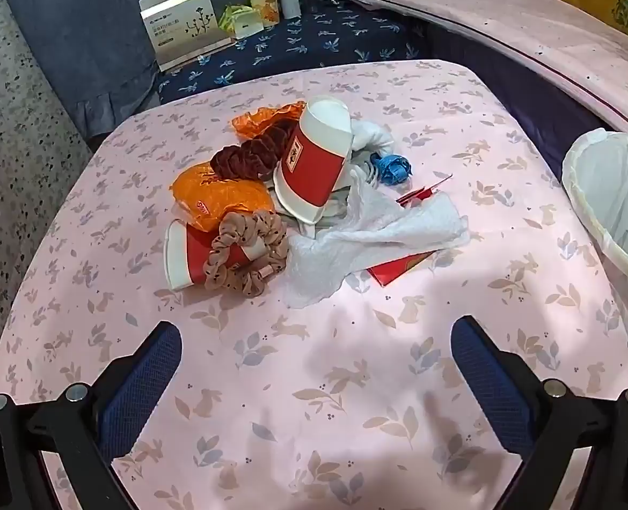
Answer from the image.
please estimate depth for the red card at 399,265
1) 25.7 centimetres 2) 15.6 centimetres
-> 1)
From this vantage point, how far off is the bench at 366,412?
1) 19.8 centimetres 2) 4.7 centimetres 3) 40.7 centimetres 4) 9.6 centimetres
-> 1)
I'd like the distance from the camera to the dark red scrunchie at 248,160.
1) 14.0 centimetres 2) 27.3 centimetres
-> 2)
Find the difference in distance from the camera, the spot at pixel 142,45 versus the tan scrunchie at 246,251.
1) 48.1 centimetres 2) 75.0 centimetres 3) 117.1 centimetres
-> 1)
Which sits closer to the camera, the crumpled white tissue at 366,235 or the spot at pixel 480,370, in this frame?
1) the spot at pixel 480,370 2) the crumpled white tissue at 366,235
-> 1)
